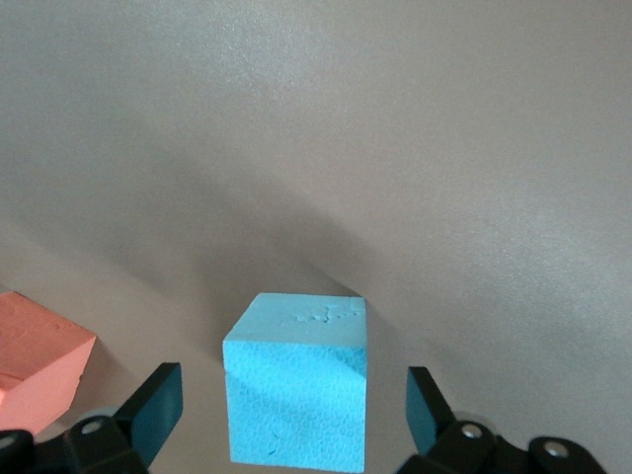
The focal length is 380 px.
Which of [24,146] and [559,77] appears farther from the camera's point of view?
[24,146]

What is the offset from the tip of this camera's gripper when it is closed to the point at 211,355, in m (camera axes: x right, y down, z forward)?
(-0.053, 0.006, 0.062)

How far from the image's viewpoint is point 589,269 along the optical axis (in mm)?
194

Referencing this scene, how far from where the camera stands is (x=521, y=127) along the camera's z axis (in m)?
0.18

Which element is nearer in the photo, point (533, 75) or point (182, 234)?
point (533, 75)

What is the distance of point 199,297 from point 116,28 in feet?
0.48

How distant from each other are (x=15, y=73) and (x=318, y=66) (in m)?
0.16

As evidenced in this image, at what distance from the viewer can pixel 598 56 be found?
17.3cm

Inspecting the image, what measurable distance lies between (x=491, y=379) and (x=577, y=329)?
52 mm

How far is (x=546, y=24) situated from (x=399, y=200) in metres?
0.10

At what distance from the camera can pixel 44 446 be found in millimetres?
103

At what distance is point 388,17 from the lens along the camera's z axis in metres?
0.18

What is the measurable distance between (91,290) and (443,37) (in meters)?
0.23

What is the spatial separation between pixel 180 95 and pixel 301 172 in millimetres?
74

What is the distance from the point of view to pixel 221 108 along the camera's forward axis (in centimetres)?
19.5

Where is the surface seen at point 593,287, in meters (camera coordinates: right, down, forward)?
(0.142, 0.024, 0.196)

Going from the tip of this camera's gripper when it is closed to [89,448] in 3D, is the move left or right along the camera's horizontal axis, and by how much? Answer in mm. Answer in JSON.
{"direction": "left", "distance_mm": 47}

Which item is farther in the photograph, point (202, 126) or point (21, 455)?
point (202, 126)

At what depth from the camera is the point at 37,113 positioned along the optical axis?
20.6cm

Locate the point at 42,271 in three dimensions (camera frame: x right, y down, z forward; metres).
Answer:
(-0.165, 0.018, 0.226)

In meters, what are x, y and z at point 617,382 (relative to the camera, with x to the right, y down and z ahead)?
(0.162, 0.077, 0.205)

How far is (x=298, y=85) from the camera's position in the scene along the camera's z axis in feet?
0.62

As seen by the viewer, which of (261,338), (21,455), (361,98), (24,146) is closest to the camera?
(21,455)

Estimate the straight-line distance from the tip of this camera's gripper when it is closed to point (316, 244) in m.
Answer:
0.07

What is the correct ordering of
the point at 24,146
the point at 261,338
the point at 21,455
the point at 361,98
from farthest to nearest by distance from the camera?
the point at 24,146
the point at 361,98
the point at 261,338
the point at 21,455

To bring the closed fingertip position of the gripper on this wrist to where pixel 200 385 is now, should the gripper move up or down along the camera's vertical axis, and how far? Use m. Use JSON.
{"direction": "down", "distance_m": 0.025}

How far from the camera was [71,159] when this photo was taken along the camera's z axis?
209 millimetres
